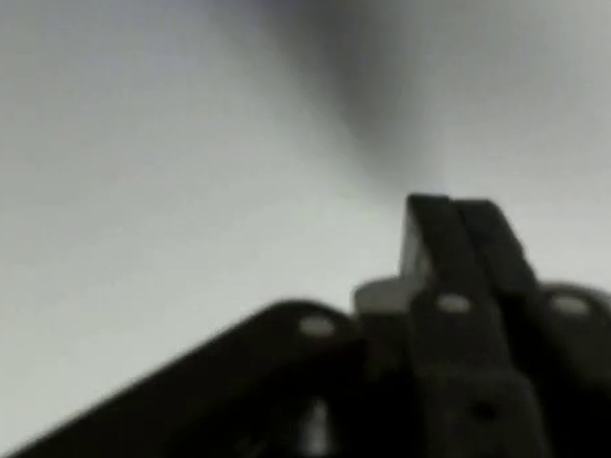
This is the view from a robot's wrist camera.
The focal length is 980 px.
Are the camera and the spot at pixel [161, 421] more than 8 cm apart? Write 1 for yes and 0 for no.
1
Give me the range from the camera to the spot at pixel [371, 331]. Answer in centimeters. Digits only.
13.0
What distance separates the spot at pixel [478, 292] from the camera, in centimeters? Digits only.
13.3
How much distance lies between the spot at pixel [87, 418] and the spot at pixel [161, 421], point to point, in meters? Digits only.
0.008
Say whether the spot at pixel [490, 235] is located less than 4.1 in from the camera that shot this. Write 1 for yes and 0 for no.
0
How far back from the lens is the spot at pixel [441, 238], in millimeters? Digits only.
149
